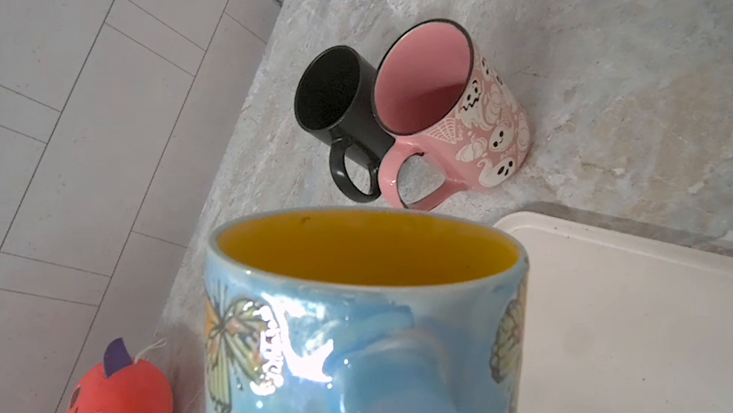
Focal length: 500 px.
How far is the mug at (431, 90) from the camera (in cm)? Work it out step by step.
Real size ≈ 12.7 cm
Edge pixels: (410, 29), (467, 189)
Size in the image = √((467 - 410)² + (189 - 29)²) = 170 px
Depth = focal length · real size / size in the image = 500 · 12.7 / 170 = 37.4 cm
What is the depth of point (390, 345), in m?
0.093
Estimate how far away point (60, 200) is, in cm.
59.2
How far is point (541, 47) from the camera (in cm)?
45.3
